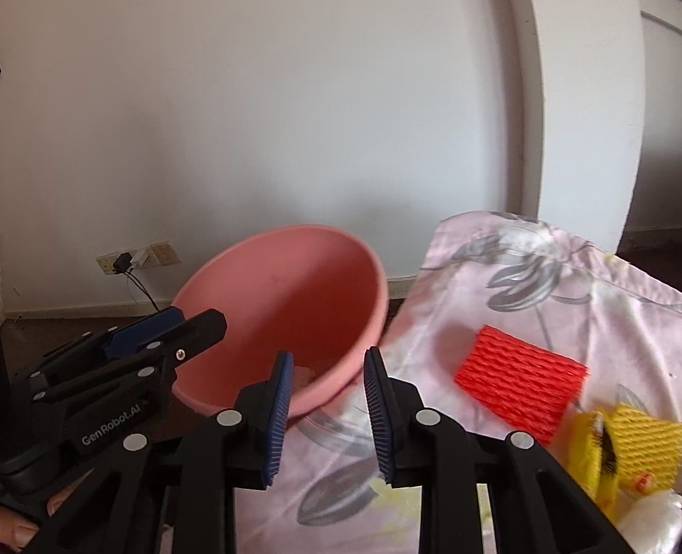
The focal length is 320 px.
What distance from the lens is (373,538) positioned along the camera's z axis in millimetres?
146

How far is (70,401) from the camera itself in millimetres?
73

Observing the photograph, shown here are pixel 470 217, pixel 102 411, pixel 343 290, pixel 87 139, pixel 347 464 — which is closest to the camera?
pixel 102 411

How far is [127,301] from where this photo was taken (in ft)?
3.74

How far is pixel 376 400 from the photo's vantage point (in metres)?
0.09

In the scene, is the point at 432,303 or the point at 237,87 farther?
the point at 237,87

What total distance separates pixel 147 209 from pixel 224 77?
1.563 ft

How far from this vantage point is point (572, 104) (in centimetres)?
39.8

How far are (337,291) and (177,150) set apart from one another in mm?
609

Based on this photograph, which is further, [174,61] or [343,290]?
[174,61]

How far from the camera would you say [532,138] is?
518 mm

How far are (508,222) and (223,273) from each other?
0.32 m

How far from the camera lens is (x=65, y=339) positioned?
1179 mm

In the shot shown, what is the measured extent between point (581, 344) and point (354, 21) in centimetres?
61.8

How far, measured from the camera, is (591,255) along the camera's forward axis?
0.24m

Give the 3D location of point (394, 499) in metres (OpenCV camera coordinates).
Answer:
(0.035, 0.141, 0.164)

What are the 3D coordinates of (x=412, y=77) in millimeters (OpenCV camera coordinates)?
(146, -392, 526)
